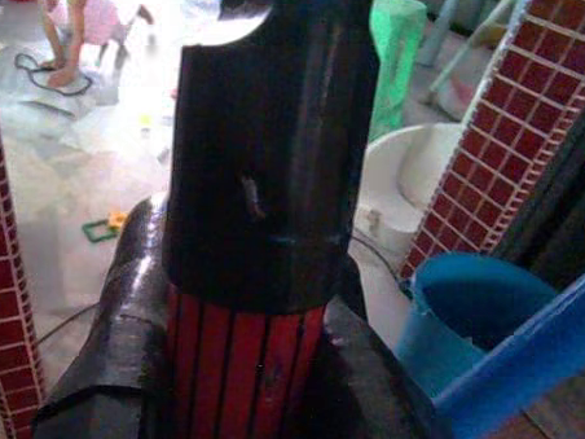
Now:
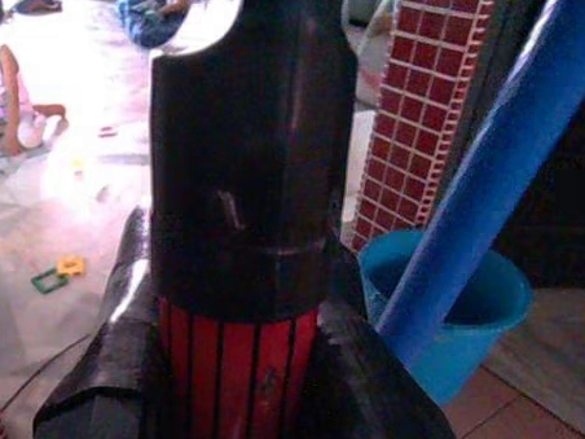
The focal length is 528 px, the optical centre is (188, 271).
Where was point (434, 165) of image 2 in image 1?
[516, 193]
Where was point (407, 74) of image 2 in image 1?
[510, 93]
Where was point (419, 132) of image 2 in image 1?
[509, 156]
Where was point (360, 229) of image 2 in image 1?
[420, 244]
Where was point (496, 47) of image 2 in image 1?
out of view
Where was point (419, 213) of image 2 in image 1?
[488, 239]
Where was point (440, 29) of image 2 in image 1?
[561, 51]
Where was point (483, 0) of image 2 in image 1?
out of view
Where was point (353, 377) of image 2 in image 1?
on the gripper
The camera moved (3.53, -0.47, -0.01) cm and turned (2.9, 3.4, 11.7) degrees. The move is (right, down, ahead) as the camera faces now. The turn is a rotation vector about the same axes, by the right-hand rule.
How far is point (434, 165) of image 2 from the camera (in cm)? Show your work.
Same point in image 1: (516, 193)
Lens distortion: small
Corrected for the turn = (516, 193) rotated by (-2.9, -3.4, -11.7) degrees = (453, 163)
Shift in x = 453 - 434 = 19 px
Pixels from centre = 453 - 188 = 265 px
Depth = (focal length · move right - pixels from centre · move ahead) / shift = (528 · 3.53 - 265 · (-0.01)) / 19 = (1863.84 - (-2.65)) / 19 = 1866.49 / 19 = 98.2 cm
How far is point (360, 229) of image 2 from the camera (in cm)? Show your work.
Same point in image 1: (420, 244)
Lens distortion: small
Corrected for the turn = (420, 244) rotated by (-2.9, -3.4, -11.7) degrees = (376, 229)
Shift in x = 376 - 360 = 16 px
Pixels from centre = 376 - 188 = 188 px
Depth = (focal length · move right - pixels from centre · move ahead) / shift = (528 · 3.53 - 188 · (-0.01)) / 16 = (1863.84 - (-1.88)) / 16 = 1865.72 / 16 = 116.6 cm
